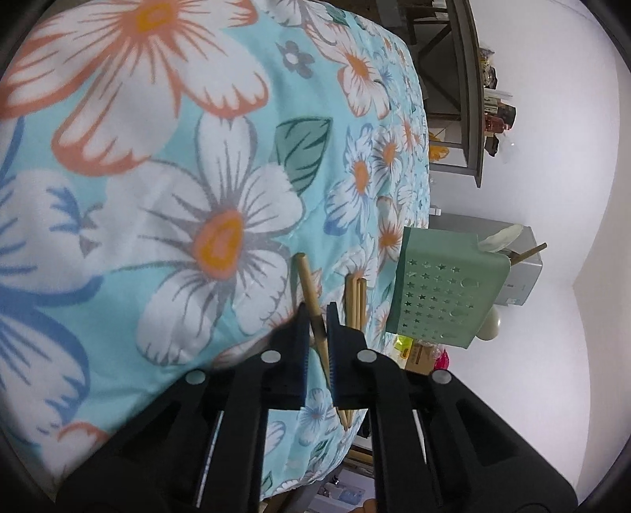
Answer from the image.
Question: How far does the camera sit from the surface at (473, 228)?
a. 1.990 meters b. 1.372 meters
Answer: a

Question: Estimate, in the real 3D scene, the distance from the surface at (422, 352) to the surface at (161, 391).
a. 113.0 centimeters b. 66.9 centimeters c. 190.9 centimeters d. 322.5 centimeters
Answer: c

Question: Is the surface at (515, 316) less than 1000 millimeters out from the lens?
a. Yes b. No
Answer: b

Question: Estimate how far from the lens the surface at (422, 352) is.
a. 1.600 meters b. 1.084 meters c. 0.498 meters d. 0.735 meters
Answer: a

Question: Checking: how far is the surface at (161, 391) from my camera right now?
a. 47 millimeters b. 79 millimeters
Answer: a

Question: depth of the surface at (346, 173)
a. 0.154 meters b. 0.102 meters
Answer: b

